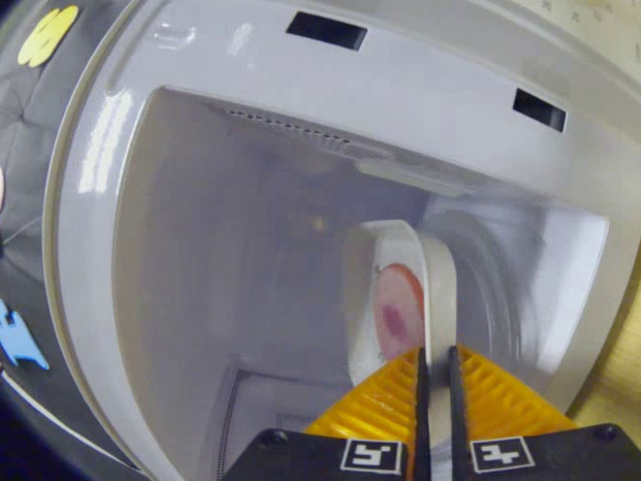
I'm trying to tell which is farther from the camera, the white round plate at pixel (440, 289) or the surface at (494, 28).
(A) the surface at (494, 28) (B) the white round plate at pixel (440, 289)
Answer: (B)
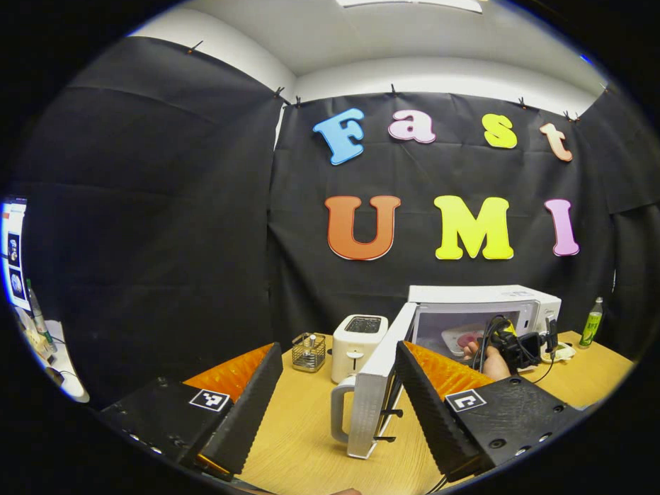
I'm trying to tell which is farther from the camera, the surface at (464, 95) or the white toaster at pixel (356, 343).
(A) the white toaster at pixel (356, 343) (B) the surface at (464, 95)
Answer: (B)
